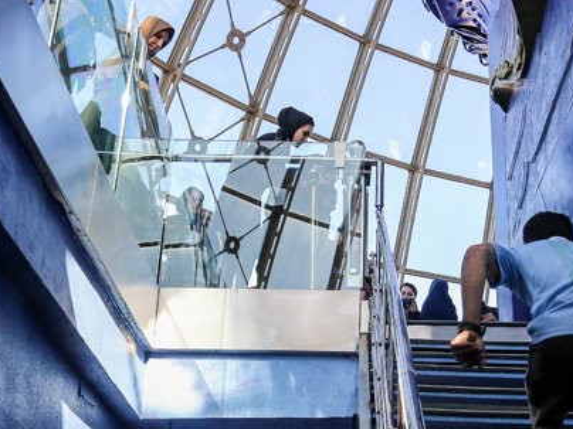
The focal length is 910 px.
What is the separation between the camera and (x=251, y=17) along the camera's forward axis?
14.9 metres

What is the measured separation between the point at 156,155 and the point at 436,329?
7.09 ft

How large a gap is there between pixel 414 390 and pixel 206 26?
41.7ft

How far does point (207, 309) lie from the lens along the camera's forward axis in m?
6.00

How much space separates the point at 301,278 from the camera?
6.27 meters

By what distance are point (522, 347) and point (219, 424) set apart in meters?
2.01

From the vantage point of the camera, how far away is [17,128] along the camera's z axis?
3714 mm

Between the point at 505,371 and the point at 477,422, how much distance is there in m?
0.83

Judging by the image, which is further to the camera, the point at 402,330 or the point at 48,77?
the point at 48,77

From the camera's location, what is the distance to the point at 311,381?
5770mm

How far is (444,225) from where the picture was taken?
16.5m

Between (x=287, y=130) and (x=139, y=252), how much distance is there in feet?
8.96

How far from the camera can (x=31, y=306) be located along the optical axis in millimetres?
4146

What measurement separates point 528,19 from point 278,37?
27.0ft

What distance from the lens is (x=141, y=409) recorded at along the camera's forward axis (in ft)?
18.5

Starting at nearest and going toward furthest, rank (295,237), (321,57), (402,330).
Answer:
(402,330)
(295,237)
(321,57)

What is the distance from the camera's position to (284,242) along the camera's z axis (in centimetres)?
651

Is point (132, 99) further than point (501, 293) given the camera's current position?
No

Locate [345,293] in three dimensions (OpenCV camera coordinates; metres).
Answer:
(0.41, 0.55, 6.18)

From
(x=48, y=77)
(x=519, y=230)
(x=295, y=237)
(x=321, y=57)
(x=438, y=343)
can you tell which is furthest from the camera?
(x=321, y=57)

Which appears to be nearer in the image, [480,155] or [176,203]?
[176,203]

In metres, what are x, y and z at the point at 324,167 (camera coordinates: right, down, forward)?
(0.28, -0.33, 6.69)

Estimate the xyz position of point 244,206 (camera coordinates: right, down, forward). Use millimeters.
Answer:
(-295, -54, 6577)
